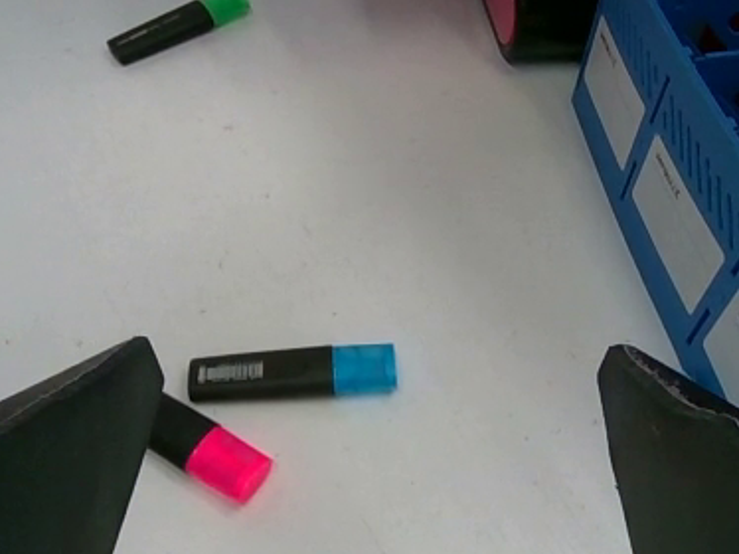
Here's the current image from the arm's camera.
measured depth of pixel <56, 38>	56.7 cm.
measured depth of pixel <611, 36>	45.3 cm.
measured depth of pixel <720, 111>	35.0 cm.
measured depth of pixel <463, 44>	57.0 cm.
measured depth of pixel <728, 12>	41.5 cm.
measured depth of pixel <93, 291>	43.8 cm.
